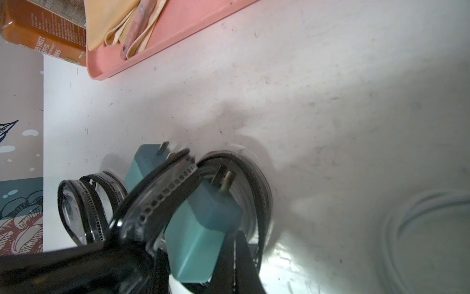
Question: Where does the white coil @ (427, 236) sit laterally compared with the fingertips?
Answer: Should be 8.7 cm to the right.

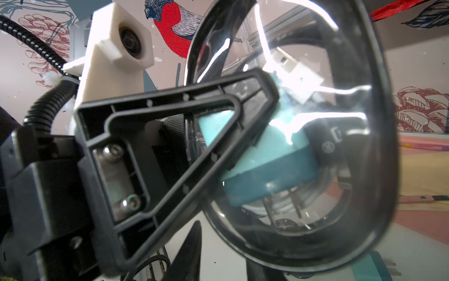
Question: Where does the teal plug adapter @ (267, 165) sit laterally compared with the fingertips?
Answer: Should be 1.6 cm to the right.

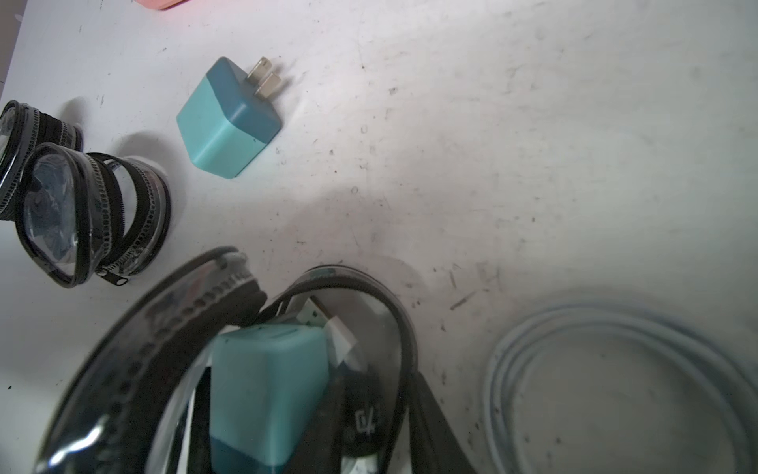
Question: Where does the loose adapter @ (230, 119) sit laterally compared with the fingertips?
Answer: Should be 7.3 cm to the left.

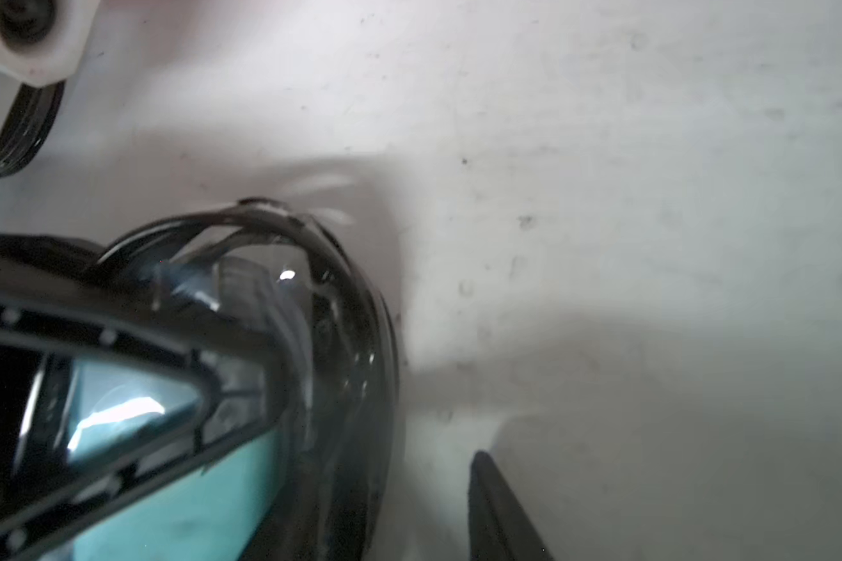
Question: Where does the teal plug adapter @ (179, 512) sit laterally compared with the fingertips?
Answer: Should be 4.4 cm to the left.

